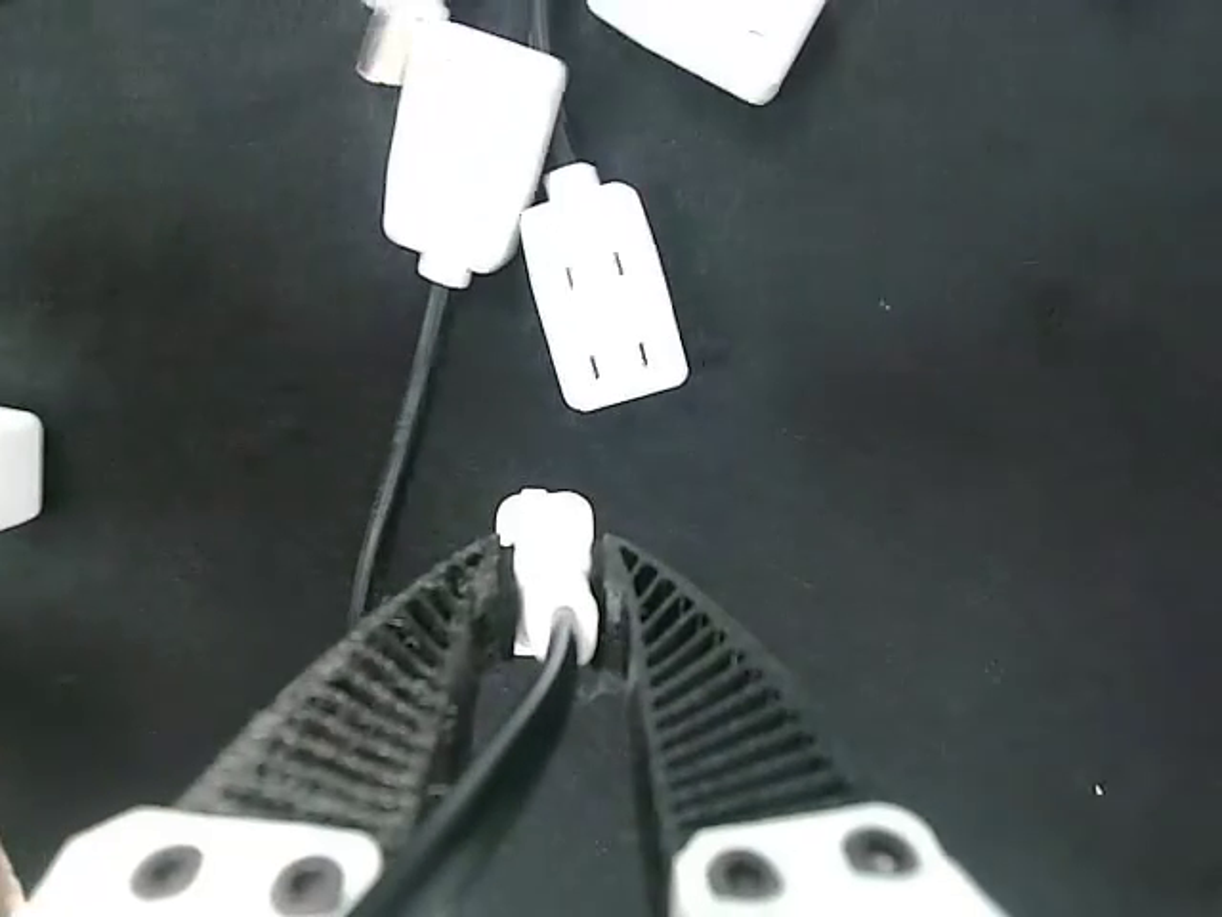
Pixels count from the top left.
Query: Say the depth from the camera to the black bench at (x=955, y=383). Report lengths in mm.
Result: 226 millimetres
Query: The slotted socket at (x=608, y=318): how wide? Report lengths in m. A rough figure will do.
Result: 0.03 metres
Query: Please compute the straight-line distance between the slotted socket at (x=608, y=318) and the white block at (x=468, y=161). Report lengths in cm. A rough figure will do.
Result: 5 centimetres
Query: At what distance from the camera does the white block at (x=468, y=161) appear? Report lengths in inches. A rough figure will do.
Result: 8 inches
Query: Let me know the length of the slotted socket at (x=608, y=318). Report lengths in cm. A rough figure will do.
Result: 6 centimetres
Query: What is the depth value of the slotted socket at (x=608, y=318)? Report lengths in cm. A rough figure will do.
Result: 21 centimetres
